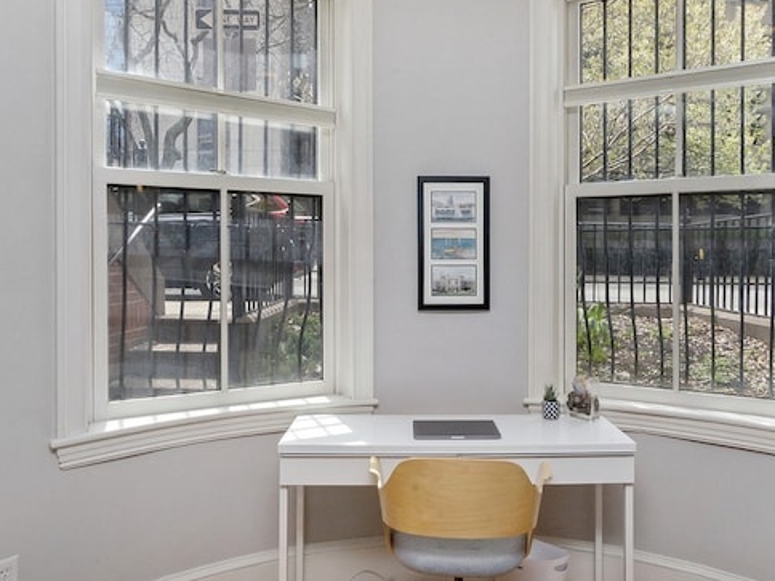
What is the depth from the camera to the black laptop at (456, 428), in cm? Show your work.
Edge pixels: (412, 429), (498, 429)
Real size across the line of sight ≈ 31.4 cm
Size in the image = 498 - 412 = 86 px
Focal length ≈ 670 px
Distance = focal length × real size / size in the image = 670 × 31.4 / 86 = 244.6 cm
